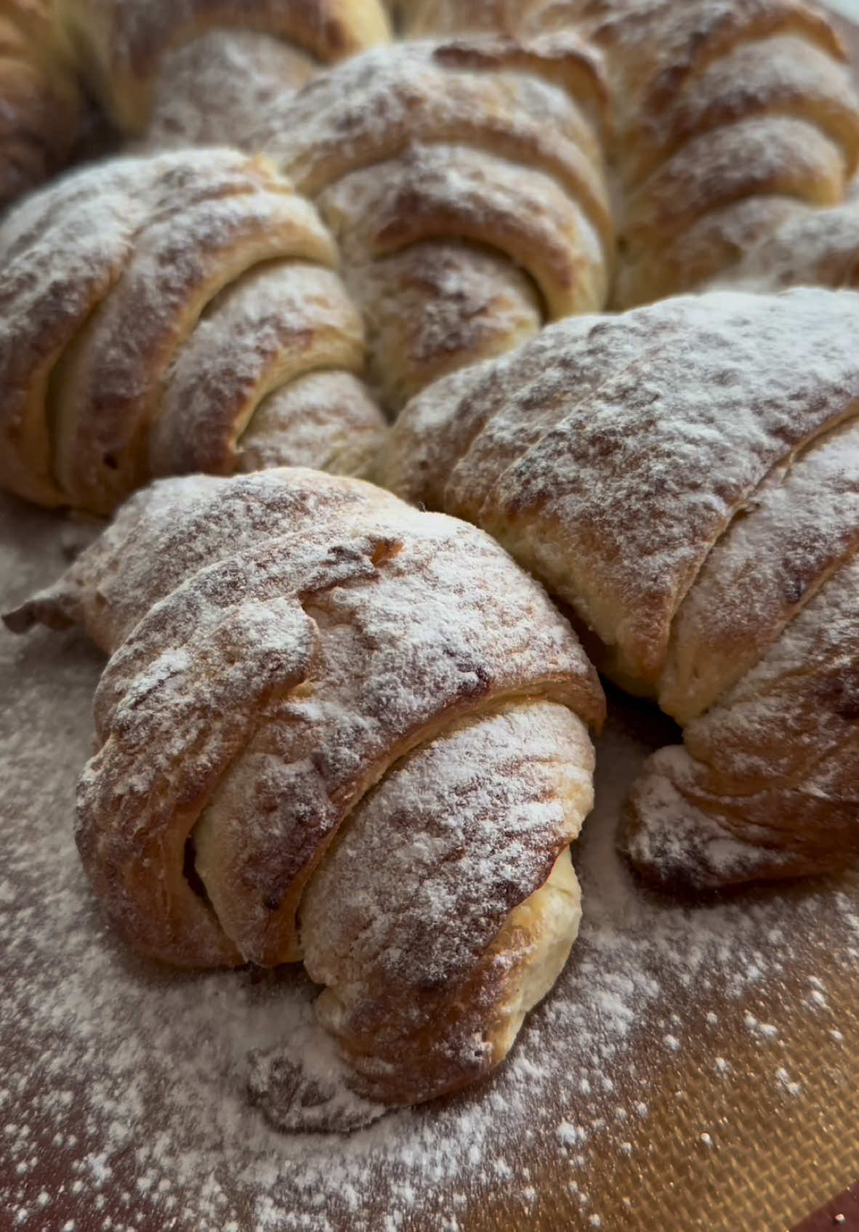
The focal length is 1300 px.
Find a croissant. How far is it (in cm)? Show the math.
Pixel: (456, 193)
Edges: (426, 42), (486, 356)
Apparent size = sqrt((486 - 426)**2 + (356 - 42)**2) = 320 px
Physical size ~ 7.5 cm
Depth = focal length * physical size / apparent size = 1300 * 7.5 / 320 = 30.5 cm
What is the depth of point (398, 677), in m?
0.22
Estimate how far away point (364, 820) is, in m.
0.22
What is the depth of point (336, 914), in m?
0.21
